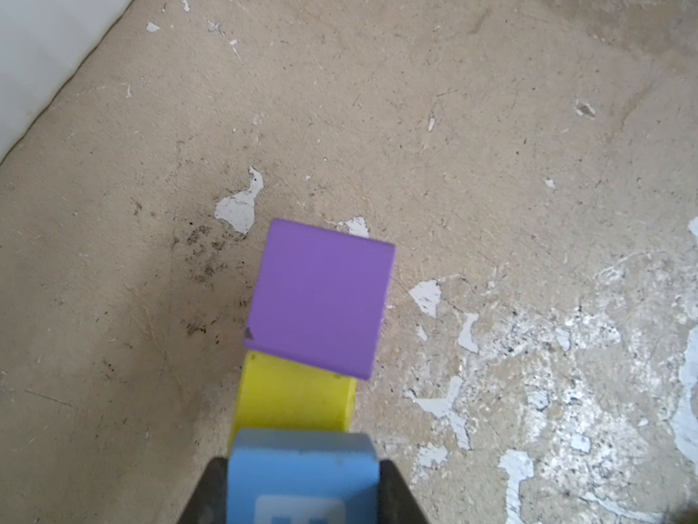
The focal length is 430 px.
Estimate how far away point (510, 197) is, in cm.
20.1
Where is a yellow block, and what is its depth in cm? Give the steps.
Position in the image: (296, 384)
Edges: (238, 395), (351, 416)
Size in the image = √((351 - 238)² + (416 - 395)²) = 115 px
Actual size ≈ 2.8 cm
Distance from the camera = focal length · actual size / size in the image = 430 · 2.8 / 115 = 10.5 cm
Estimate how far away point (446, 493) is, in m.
0.18
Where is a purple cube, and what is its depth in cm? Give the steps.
Position in the image: (326, 271)
Edges: (257, 284), (383, 313)
Size in the image = √((383 - 257)² + (313 - 284)²) = 129 px
Actual size ≈ 2.9 cm
Distance from the camera = focal length · actual size / size in the image = 430 · 2.9 / 129 = 9.7 cm
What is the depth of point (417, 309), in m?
0.20
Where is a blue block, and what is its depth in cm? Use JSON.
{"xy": [300, 478], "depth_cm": 8.5}
